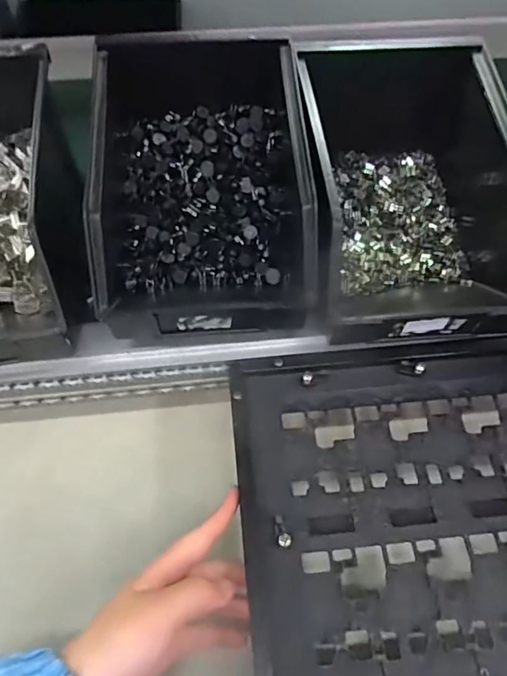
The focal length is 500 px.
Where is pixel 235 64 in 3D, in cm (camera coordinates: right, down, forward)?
(-1.5, -23.0, 41.6)

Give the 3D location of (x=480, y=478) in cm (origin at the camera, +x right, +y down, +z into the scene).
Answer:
(16.2, 10.0, 35.4)

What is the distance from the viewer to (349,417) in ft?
1.241

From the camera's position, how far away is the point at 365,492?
34.8cm

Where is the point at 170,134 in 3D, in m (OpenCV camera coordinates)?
(-0.073, -0.178, 0.434)

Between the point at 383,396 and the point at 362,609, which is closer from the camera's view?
the point at 362,609

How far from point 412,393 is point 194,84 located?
31.8 cm

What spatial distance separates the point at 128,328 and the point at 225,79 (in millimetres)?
237

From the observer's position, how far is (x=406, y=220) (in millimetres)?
454

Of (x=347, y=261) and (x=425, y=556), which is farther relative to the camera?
(x=347, y=261)

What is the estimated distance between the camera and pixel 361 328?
0.360 meters

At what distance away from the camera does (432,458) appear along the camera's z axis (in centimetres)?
36.1

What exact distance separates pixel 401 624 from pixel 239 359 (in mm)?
210

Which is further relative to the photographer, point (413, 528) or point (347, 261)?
point (347, 261)

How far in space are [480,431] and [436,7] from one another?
1.225m

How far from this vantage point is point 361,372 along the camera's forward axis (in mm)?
394

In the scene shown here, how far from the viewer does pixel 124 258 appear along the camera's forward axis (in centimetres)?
39.9

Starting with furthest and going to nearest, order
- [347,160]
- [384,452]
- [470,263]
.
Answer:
[347,160] → [470,263] → [384,452]

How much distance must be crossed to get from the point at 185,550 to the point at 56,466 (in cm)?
22.8

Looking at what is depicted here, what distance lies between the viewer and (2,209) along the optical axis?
1.388 feet

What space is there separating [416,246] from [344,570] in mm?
277

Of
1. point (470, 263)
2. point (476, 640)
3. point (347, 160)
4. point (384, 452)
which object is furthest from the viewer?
point (347, 160)
